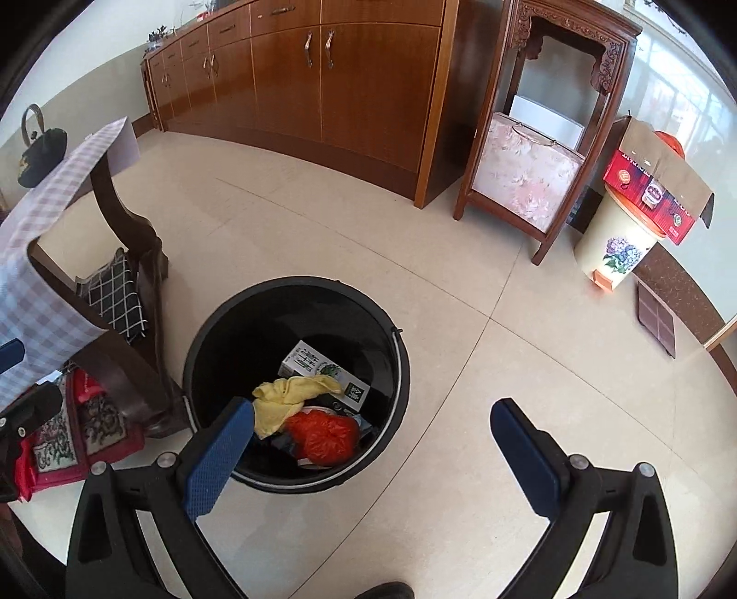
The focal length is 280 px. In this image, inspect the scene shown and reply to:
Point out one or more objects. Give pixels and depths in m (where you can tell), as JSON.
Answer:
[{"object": "red box", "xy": [649, 190]}, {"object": "black round bin", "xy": [400, 363], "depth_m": 0.275}, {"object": "white-green carton", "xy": [321, 365], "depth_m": 0.404}, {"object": "yellow knitted cloth", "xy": [288, 399], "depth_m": 0.339}, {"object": "crumpled red plastic bag", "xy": [324, 435], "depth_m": 0.296}, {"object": "cushion", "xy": [121, 298]}]

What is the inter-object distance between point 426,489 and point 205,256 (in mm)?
766

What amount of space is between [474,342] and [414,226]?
0.379 m

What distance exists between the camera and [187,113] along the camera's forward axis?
112.6 centimetres

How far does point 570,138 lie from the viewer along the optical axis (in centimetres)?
53.0

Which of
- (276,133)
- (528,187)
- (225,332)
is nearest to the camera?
(225,332)

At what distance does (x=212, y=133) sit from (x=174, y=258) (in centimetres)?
105.1

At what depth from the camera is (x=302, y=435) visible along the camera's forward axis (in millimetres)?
306

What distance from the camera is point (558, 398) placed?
50.6 cm

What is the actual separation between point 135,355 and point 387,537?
0.497 m

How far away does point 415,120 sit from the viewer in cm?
61.2

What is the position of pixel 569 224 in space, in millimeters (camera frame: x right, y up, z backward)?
(788, 372, -887)

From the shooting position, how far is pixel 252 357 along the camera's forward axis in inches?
14.84

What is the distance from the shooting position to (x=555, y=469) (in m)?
0.061

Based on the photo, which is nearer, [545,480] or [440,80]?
[545,480]

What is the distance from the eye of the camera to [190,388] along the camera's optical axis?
246 mm

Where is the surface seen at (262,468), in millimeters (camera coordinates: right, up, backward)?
(-122, -167, -264)
